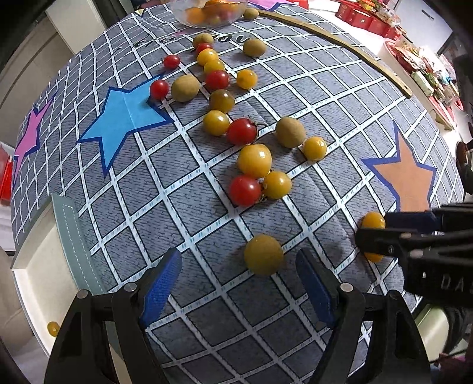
need width of the yellow fruit at (263, 251)
Tell me briefly.
Width-wise, the yellow fruit at (263, 251) comes in at 0.026 m.
Could you tell me the width of the red fruit at (245, 190)? Tell me briefly.
For the red fruit at (245, 190), the width is 0.022 m.
Straight-line distance, the yellow fruit at (263, 251) to the olive-brown fruit at (289, 130)? Answer in a sentence.
The actual distance between the yellow fruit at (263, 251) and the olive-brown fruit at (289, 130) is close to 0.088 m.
